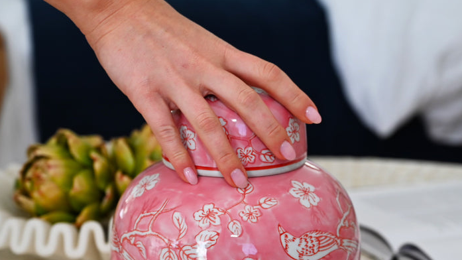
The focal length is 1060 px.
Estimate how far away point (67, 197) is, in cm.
103.3
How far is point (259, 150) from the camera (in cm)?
80.9
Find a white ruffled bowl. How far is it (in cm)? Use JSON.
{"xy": [28, 231], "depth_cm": 101.3}
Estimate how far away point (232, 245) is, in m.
0.778
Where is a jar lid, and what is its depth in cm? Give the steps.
Position in the image: (244, 140)
Endpoints: (182, 140), (307, 141)
Apparent size = sqrt((307 - 182)^2 + (141 - 140)^2) = 125 px
Physical size: about 9.6 cm
Depth = focal length * physical size / apparent size = 1060 * 9.6 / 125 = 81.4 cm
